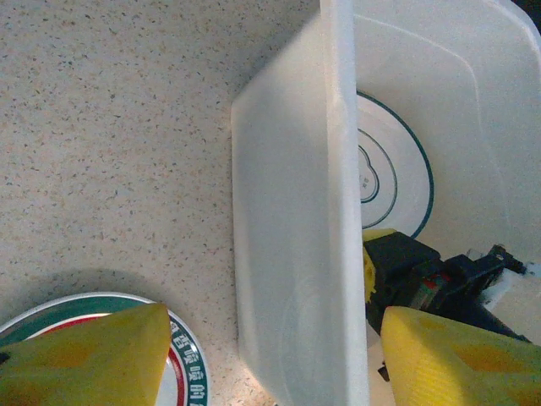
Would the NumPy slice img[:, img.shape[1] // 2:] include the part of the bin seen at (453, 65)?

yes

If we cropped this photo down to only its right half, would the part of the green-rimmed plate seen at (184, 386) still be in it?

no

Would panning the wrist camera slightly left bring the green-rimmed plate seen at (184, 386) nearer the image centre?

yes

